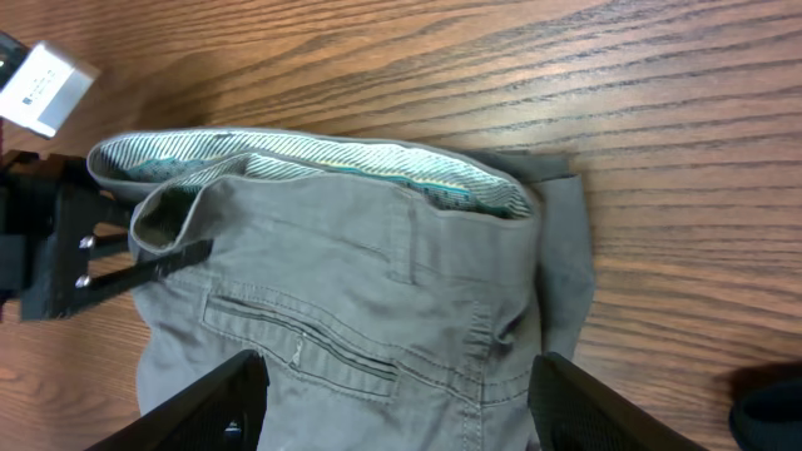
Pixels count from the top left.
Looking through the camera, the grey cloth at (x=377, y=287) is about 23.4 cm away.
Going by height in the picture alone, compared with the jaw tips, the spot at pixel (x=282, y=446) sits lower.
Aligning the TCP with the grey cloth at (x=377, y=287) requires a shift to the left.
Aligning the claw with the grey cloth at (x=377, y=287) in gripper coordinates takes 1.2 cm to the left and 5.9 cm down.
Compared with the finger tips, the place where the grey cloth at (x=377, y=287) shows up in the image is higher.
